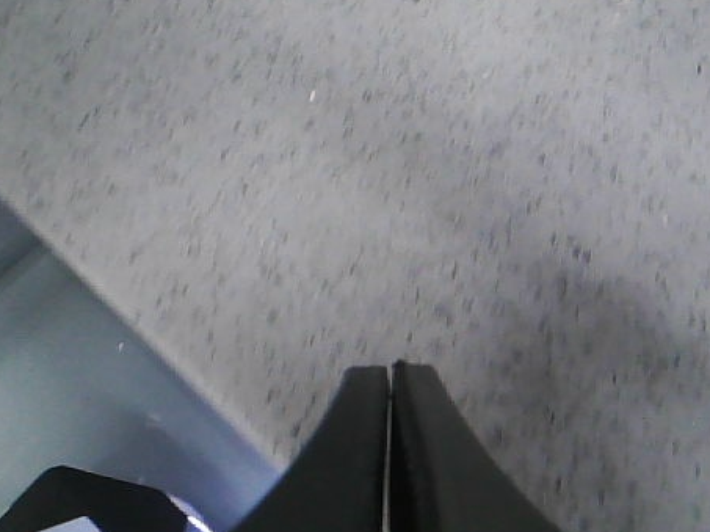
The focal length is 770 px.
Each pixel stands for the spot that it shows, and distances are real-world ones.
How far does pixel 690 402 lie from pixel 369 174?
0.431 ft

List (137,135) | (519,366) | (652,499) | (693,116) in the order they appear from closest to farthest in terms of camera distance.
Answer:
(652,499) → (519,366) → (693,116) → (137,135)

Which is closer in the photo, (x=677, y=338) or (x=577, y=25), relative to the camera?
(x=677, y=338)

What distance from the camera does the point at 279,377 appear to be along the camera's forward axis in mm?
253

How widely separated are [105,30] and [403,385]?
0.875ft

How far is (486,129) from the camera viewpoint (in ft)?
0.932

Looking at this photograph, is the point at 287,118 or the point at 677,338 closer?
the point at 677,338

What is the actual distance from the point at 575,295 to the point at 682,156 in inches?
2.69

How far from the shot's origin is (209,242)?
27.6 cm

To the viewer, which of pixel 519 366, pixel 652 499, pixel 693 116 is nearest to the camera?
pixel 652 499

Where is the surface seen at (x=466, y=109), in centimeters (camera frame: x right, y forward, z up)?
(4.2, 28.8, 5.9)

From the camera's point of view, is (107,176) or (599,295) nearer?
(599,295)

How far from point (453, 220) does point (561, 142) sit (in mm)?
51

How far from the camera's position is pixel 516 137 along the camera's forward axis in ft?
0.923

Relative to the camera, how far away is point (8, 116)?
1.009 ft

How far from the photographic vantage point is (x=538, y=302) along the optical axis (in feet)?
0.835

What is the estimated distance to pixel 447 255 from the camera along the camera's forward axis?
265 mm

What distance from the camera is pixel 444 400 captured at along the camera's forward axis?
98 millimetres

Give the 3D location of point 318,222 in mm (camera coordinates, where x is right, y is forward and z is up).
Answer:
(-13, 275, 16)

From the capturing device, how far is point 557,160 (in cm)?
27.6

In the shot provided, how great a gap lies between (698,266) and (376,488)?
0.206m

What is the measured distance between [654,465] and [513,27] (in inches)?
6.76

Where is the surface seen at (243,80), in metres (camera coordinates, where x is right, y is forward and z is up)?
(-0.044, 0.304, 0.073)
